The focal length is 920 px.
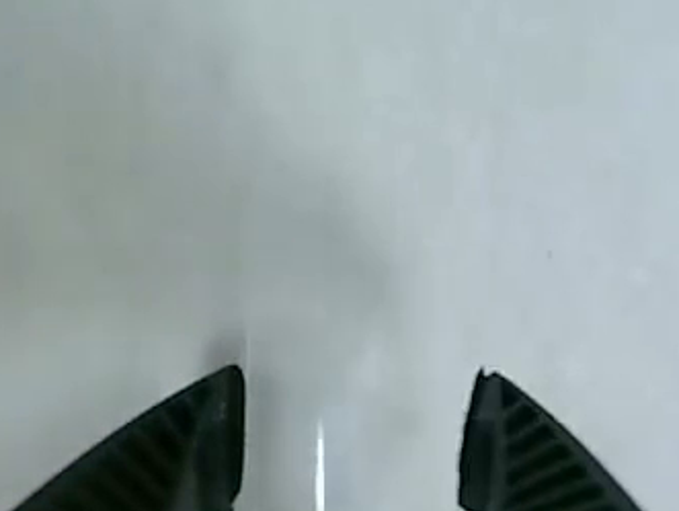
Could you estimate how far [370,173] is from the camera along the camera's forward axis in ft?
0.445

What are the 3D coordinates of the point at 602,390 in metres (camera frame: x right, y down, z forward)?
(0.040, 0.021, 0.143)

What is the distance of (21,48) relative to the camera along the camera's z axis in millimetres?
130

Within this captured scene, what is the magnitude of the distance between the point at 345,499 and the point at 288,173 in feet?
0.170

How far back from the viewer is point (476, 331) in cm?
14.1

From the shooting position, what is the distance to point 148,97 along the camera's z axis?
0.434ft

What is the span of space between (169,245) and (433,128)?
0.042 meters

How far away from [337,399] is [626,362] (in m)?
0.045

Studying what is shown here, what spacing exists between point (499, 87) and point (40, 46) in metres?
0.065

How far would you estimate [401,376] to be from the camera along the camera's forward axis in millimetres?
141

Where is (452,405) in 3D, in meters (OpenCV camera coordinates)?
(0.017, 0.023, 0.142)

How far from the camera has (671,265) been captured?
0.459ft

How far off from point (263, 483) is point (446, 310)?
3.9cm

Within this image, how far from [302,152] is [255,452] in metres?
0.047

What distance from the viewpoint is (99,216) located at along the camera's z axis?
13.5 cm

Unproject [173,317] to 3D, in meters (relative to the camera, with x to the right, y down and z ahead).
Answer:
(-0.025, 0.009, 0.137)

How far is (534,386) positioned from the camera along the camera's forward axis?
143 millimetres

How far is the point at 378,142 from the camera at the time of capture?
0.135 metres
